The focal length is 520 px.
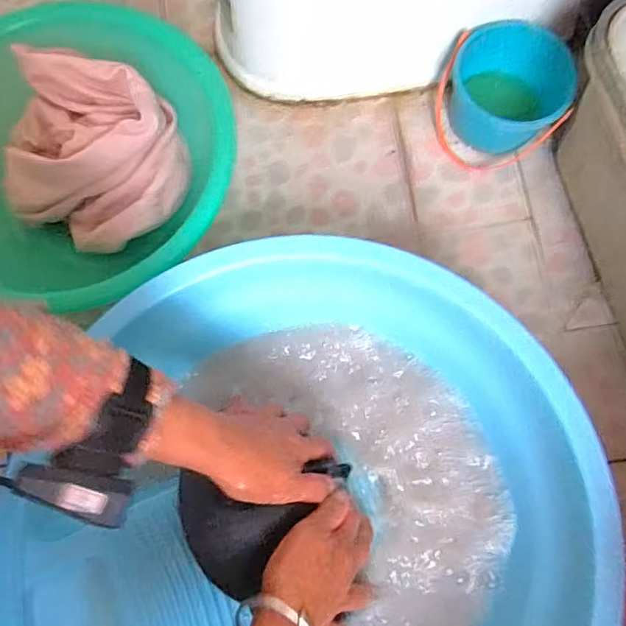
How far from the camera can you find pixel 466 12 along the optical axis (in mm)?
625

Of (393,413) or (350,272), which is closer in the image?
(350,272)

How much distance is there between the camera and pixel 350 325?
1.789ft

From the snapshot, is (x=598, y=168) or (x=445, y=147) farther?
(x=445, y=147)

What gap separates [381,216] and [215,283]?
0.275 meters

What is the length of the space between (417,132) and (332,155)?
4.73 inches

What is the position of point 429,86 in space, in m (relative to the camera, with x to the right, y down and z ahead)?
(0.158, -0.307, 0.706)

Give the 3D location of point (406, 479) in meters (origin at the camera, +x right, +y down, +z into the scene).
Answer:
(0.093, 0.167, 0.520)

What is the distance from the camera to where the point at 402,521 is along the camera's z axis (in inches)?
20.32

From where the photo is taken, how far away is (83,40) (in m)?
0.606

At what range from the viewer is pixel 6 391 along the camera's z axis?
0.912ft

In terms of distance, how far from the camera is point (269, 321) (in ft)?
1.750

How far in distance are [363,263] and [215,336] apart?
0.168m

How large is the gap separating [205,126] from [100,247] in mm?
199

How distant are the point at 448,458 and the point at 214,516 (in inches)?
9.36

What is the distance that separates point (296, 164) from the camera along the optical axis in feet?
2.248

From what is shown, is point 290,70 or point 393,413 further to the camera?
point 290,70

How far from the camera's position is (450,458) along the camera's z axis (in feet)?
1.700

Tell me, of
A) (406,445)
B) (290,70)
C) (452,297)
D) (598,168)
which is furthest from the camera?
(290,70)

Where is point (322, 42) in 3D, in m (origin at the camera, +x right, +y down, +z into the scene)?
(0.011, -0.335, 0.645)

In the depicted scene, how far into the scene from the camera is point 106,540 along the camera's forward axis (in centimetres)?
44.0

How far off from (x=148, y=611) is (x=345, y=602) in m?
0.165

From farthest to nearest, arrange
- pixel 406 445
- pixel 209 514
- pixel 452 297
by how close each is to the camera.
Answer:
pixel 406 445
pixel 452 297
pixel 209 514
